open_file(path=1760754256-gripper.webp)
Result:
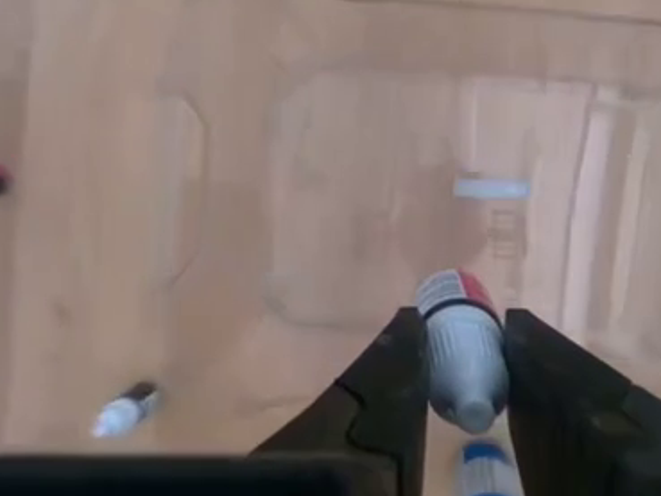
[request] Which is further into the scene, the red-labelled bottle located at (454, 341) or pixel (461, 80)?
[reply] Pixel (461, 80), it's more distant.
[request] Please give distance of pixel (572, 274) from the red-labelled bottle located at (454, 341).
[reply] Around 22.9 cm.
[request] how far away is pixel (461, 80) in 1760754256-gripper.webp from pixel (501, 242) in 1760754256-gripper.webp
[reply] approx 9.0 cm
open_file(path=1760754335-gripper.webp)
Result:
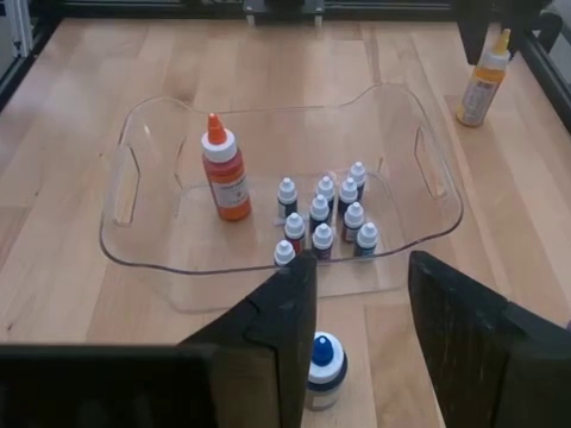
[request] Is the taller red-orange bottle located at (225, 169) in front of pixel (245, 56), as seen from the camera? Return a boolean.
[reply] true
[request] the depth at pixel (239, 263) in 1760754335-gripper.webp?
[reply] Around 37.2 cm.
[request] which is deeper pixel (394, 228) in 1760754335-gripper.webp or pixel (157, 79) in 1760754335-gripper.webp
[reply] Pixel (157, 79) in 1760754335-gripper.webp is deeper.
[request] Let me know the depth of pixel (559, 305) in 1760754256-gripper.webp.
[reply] Approximately 30.4 cm.
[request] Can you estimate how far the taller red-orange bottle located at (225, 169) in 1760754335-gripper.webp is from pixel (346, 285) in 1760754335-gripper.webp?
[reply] Close to 15.0 cm.
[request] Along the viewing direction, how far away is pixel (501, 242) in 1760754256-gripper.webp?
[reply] I'd say 30.6 cm.
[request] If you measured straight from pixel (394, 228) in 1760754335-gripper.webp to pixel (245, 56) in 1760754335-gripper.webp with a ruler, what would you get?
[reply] Roughly 35.8 cm.
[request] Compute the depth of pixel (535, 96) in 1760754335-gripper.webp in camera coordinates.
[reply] I'd estimate 51.1 cm.
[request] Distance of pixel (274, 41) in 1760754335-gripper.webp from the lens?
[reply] Maybe 60.6 cm.
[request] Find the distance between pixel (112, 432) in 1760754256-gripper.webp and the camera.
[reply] I'd estimate 31.5 cm.
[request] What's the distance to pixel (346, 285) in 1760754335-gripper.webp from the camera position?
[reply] Roughly 35.3 cm.
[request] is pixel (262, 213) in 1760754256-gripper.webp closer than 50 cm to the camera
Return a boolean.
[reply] true
